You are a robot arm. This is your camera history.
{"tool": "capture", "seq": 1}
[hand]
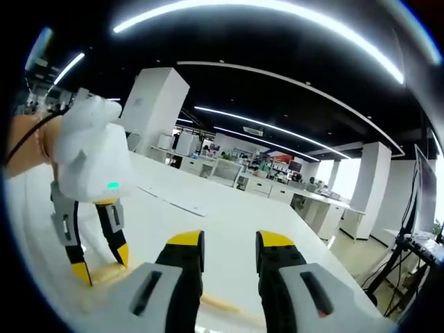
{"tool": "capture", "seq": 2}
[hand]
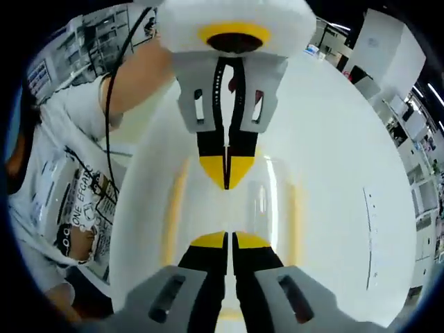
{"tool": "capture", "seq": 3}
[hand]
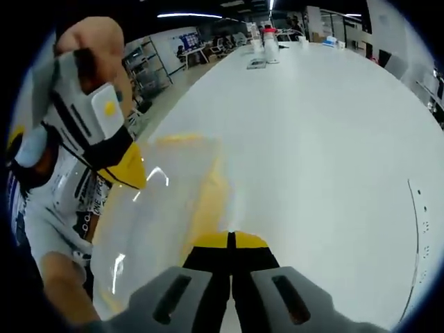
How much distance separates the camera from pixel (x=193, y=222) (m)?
0.17 m.
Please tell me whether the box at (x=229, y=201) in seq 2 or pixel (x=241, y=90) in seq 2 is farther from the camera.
The box at (x=229, y=201) in seq 2.
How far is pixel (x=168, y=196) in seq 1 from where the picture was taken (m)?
0.47 m.
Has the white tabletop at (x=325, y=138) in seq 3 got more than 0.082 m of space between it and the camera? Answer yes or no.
Yes.
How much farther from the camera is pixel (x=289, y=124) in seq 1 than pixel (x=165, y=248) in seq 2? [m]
3.92 m.
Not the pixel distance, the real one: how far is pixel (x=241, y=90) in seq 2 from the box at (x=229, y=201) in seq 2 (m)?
0.17 m.
